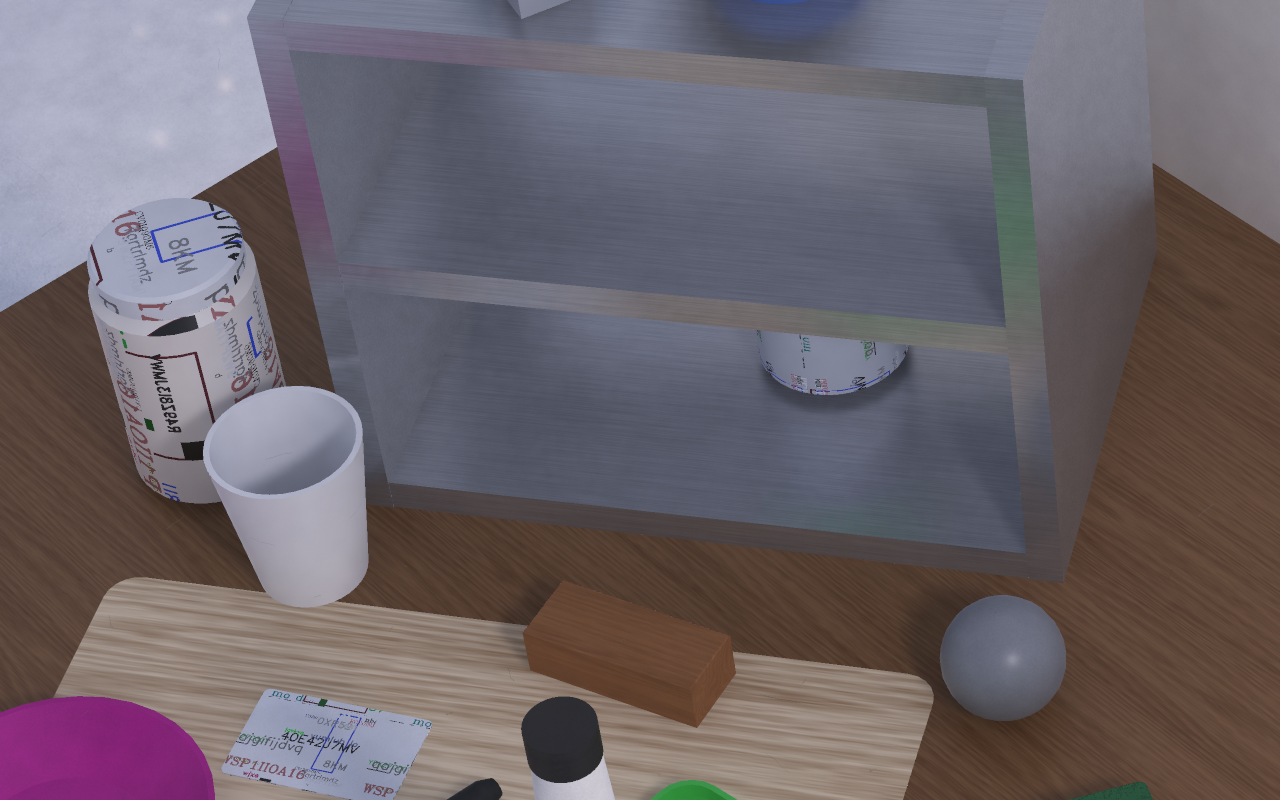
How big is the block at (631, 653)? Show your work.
Physical span ~ 9.5 cm
Opposite edges: (533, 619), (726, 686)
Span in pixels = sqrt((726 - 533)**2 + (686 - 619)**2) = 204 px
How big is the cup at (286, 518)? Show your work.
Physical span ~ 10.4 cm
Opposite edges: (280, 387), (290, 605)
Span in pixels = sqrt((290 - 280)**2 + (605 - 387)**2) = 218 px
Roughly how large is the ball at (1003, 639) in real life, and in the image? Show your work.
Physical span ~ 5.6 cm
Opposite edges: (1003, 595), (1003, 720)
Span in pixels = 720 - 595 = 125 px
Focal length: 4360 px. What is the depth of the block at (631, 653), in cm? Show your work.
Depth = focal length * physical span / span in pixels = 4360 * 9.5 / 204 = 203.0 cm
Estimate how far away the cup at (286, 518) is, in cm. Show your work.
Depth = focal length * physical span / span in pixels = 4360 * 10.4 / 218 = 208.0 cm
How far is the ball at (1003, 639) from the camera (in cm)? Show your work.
Depth = focal length * physical span / span in pixels = 4360 * 5.6 / 125 = 195.3 cm
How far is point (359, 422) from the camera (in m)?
2.043
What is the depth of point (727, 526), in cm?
206.6
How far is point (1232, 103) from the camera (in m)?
2.148
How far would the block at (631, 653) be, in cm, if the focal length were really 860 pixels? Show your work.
Depth = focal length * physical span / span in pixels = 860 * 9.5 / 204 = 40.0 cm
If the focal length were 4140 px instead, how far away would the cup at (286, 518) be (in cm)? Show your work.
Depth = focal length * physical span / span in pixels = 4140 * 10.4 / 218 = 197.5 cm
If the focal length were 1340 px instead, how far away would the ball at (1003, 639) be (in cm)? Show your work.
Depth = focal length * physical span / span in pixels = 1340 * 5.6 / 125 = 60.0 cm
